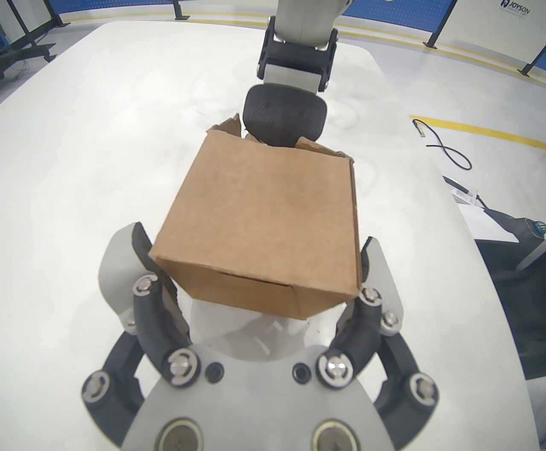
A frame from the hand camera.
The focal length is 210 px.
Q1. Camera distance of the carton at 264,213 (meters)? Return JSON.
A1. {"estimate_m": 0.088}

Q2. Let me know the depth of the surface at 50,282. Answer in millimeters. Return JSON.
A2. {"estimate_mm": 139}

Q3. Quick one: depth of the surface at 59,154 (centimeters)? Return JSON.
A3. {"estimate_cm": 20.0}

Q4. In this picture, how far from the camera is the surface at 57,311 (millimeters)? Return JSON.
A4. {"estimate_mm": 130}

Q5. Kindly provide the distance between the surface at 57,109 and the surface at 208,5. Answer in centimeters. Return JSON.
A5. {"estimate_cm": 296.2}

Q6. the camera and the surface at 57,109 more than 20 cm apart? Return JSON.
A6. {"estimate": true}

